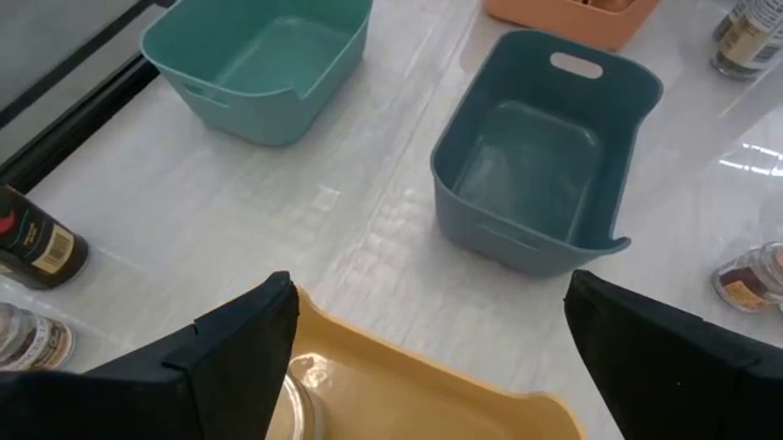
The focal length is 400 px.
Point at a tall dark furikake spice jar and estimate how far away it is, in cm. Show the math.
Position in the image: (42, 249)
Edges: (6, 275), (49, 215)
Span in the image = √((49 - 6)² + (275 - 215)²) = 74 px
True span ≈ 4.8 cm
Distance = focal length · true span / span in the image = 400 · 4.8 / 74 = 25.9 cm
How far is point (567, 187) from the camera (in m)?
0.36
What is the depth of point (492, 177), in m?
0.36
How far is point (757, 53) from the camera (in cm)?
41.6
